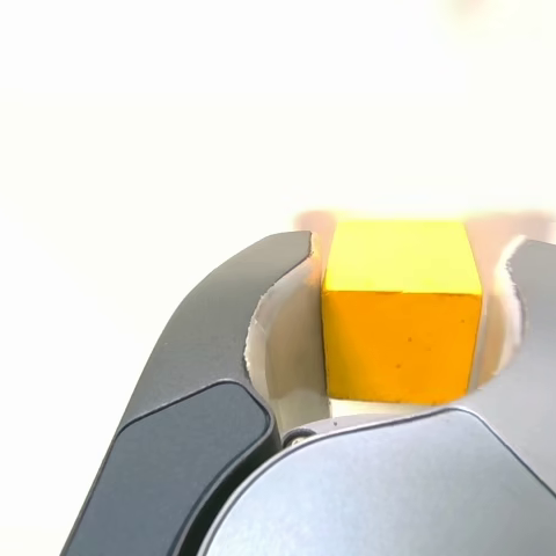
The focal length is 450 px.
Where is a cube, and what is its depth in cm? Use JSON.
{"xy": [401, 314], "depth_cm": 10.6}
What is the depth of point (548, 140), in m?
0.122
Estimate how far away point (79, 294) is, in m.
0.181
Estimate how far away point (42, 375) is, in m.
0.212
